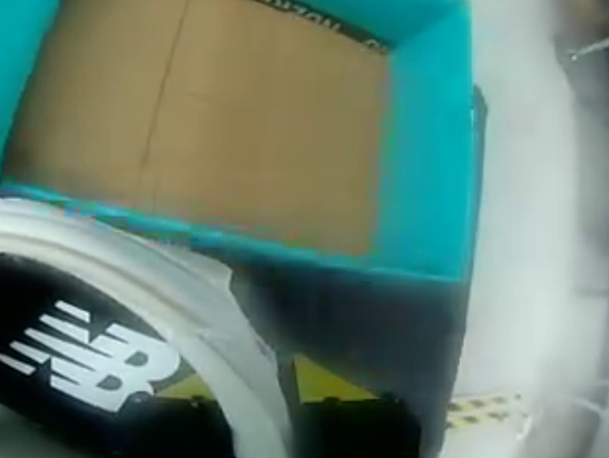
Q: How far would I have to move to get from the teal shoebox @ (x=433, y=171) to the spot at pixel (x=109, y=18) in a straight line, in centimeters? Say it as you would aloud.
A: thirty-six centimetres
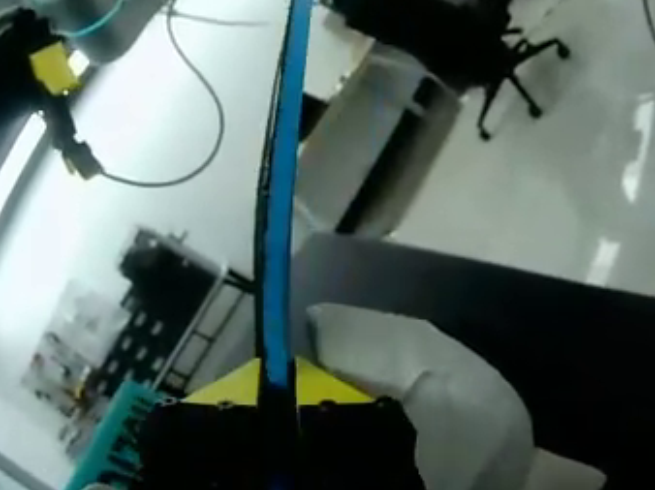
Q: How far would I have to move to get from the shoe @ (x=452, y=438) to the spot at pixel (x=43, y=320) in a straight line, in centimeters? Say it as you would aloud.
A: three hundred sixty-one centimetres
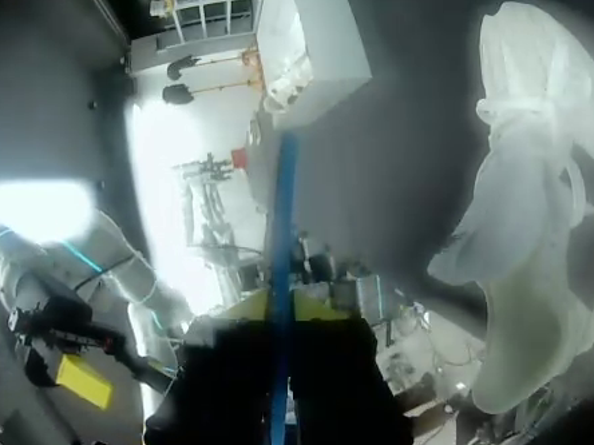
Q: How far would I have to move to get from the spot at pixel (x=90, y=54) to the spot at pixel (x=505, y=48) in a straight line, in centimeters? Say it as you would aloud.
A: four hundred sixty-two centimetres
